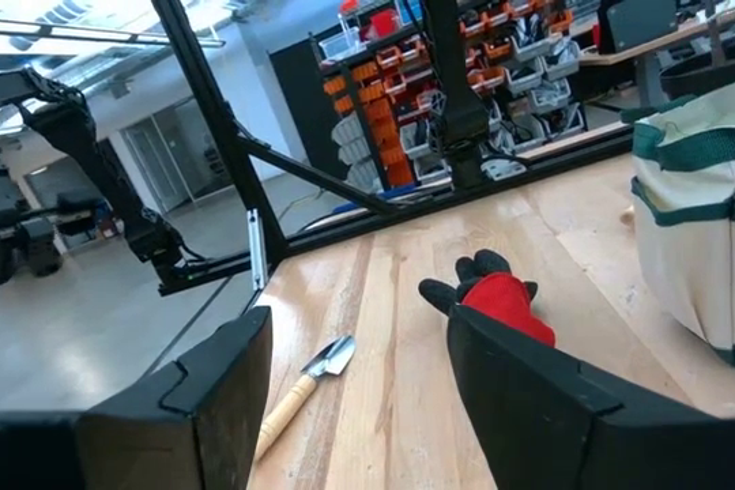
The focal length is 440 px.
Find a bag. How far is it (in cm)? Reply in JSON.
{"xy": [689, 184], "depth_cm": 25.5}
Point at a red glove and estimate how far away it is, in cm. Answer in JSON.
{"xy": [490, 291], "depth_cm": 33.5}
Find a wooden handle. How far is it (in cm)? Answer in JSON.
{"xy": [302, 389], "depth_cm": 40.9}
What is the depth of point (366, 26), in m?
2.353
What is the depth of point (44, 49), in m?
4.536
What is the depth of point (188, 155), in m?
4.901
